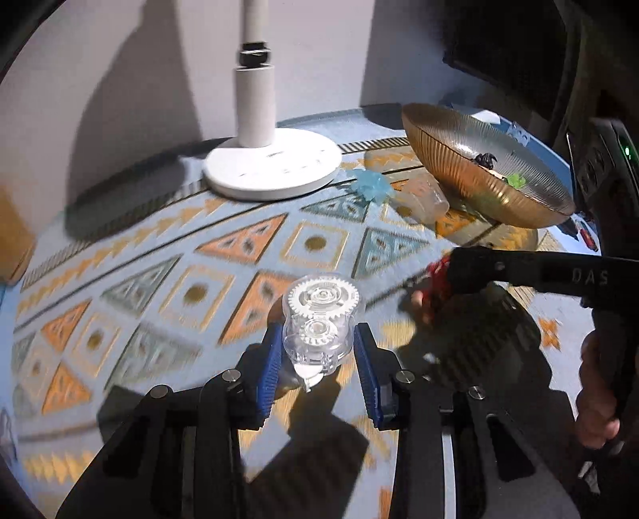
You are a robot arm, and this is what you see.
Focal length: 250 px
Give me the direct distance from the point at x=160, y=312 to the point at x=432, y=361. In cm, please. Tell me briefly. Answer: Straight-line distance, the point at x=160, y=312 to the point at x=432, y=361: 18.8 cm.
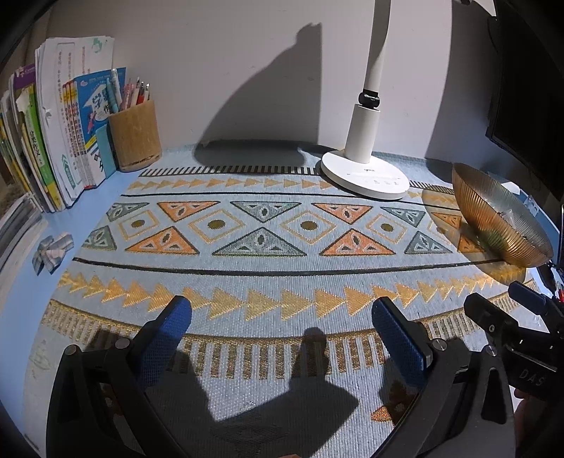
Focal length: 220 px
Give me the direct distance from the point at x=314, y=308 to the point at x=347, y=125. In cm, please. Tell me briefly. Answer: Straight-line distance, the point at x=314, y=308 to the point at x=347, y=125: 36.5 cm.
